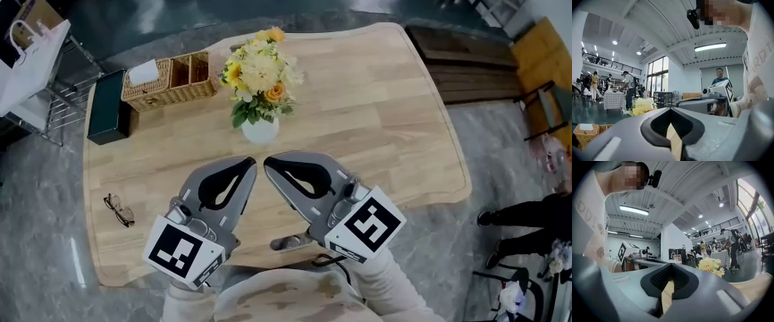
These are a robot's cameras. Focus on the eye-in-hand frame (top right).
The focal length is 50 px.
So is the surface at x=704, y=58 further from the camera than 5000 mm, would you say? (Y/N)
N
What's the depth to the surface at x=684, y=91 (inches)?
132.5 in
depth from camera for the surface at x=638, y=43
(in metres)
4.056 m
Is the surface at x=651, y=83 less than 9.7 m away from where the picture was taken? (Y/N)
Y
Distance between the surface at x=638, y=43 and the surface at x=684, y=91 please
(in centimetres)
613.0 cm
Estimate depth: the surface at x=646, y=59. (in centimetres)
556.3 cm
